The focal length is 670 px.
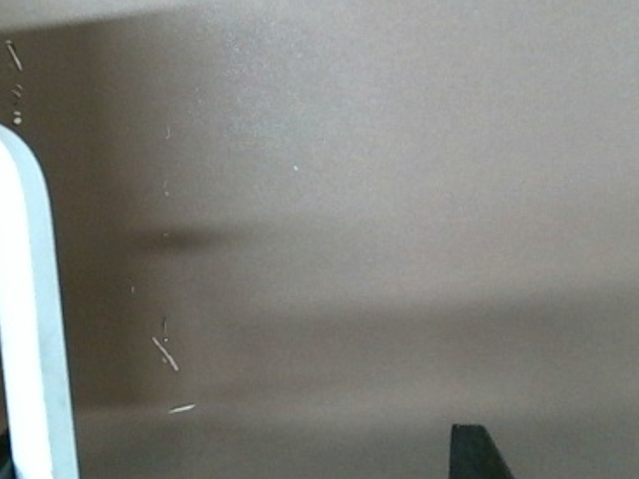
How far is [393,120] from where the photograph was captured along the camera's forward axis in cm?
27.2

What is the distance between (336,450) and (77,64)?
0.640ft

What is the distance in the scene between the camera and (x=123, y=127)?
0.276m

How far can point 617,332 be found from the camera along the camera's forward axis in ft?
0.910

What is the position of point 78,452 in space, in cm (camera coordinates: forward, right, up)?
(29.1, -10.3, -9.1)

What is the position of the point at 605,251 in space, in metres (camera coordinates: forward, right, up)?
(0.274, 0.115, -0.004)

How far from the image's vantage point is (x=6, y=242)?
12.4 cm

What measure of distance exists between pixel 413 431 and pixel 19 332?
0.196m

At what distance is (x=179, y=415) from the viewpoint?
0.944ft

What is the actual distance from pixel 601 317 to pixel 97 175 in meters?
0.215

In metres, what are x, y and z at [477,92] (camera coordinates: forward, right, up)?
(0.270, 0.064, 0.060)

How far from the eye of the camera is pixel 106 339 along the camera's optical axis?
0.285 metres

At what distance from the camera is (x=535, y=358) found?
280mm

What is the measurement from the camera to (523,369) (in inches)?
11.04

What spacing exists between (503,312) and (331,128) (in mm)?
102

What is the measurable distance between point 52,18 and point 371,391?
20.6cm

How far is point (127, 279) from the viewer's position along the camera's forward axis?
0.927 ft

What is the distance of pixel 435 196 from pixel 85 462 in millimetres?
187
